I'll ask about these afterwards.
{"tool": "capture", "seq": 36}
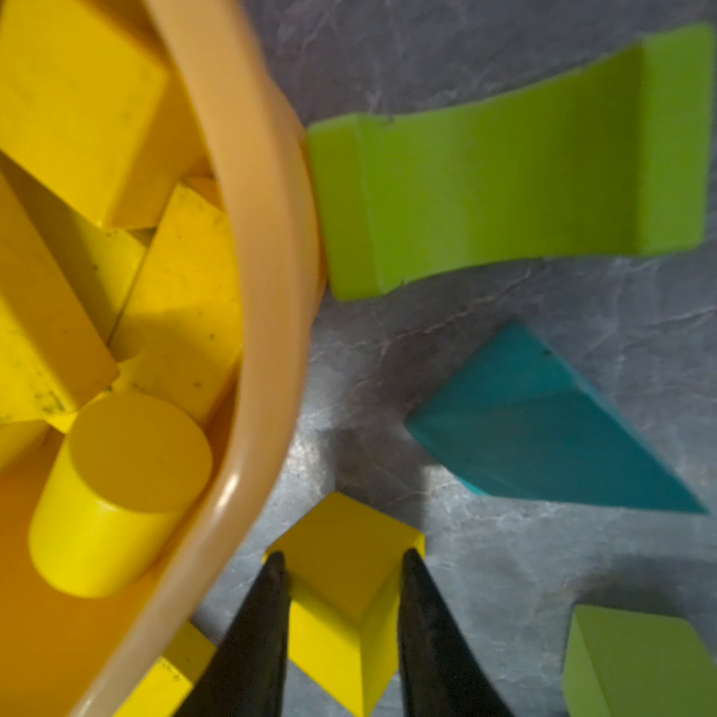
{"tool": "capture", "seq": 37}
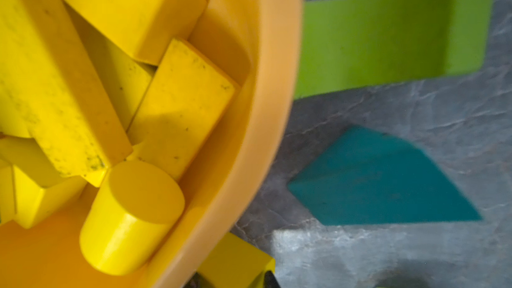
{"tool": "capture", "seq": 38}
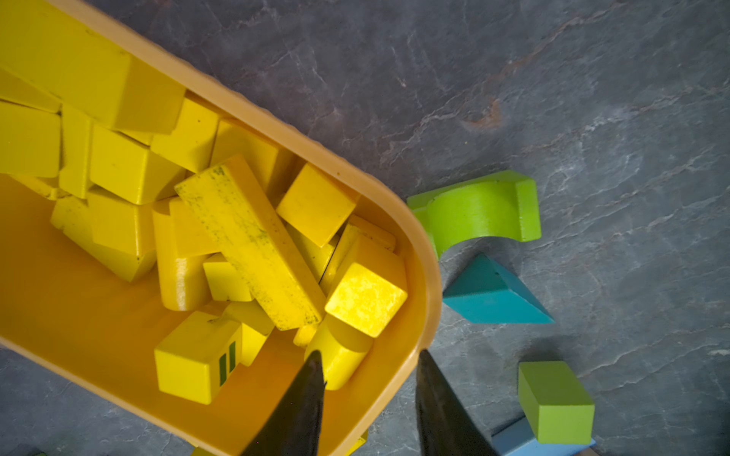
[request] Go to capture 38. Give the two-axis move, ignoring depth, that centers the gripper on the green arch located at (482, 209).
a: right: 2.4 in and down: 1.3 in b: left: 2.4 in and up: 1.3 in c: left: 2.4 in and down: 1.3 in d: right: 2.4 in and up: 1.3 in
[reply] d: right: 2.4 in and up: 1.3 in
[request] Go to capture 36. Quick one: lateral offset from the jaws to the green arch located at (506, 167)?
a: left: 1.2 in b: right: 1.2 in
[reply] b: right: 1.2 in
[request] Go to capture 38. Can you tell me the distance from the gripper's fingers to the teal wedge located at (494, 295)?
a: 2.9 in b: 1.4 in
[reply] a: 2.9 in
